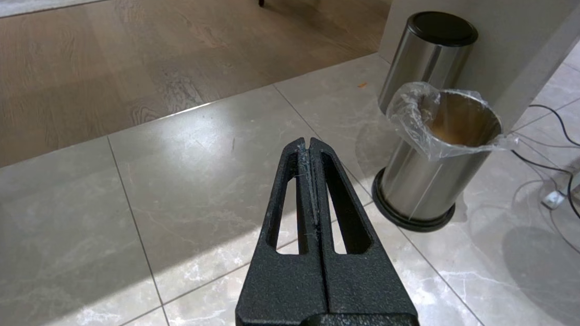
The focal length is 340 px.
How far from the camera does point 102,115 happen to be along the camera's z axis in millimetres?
1164

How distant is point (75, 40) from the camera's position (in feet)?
4.920

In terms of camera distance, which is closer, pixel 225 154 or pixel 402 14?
pixel 225 154

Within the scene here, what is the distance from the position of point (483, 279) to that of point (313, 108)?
2.455 ft

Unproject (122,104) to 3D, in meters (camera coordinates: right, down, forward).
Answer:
(-0.609, -0.212, 1.210)

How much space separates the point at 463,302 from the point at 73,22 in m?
1.964

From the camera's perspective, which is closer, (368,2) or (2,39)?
(2,39)

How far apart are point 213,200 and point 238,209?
0.077 meters

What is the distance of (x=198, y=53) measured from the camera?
1.467m

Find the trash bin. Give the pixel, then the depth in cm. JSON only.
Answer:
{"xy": [439, 158], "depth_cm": 69.0}

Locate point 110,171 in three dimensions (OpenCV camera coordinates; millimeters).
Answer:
(-537, 26, 991)

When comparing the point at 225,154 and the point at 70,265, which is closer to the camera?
the point at 70,265

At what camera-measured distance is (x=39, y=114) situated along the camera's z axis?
1.152 meters

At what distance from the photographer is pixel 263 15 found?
1758mm

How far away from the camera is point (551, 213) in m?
0.991

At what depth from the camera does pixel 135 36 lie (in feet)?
5.094

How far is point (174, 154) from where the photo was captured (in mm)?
1060

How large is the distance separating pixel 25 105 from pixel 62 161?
37.1 cm
